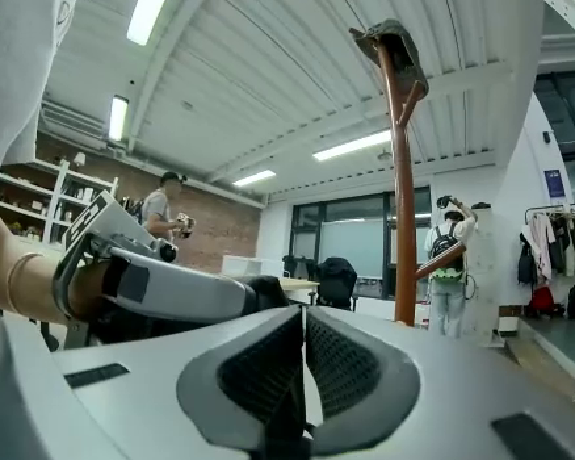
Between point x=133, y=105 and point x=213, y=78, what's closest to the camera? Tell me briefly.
Point x=213, y=78 is the nearer one.
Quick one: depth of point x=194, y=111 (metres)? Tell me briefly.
About 2.46 m from the camera.
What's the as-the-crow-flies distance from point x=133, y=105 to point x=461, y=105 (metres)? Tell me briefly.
4.55 m
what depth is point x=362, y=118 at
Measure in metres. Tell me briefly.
It's about 2.02 m away.
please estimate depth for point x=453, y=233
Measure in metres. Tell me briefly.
Close to 1.68 m.
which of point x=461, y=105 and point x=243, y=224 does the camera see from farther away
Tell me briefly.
Point x=243, y=224 is further away.
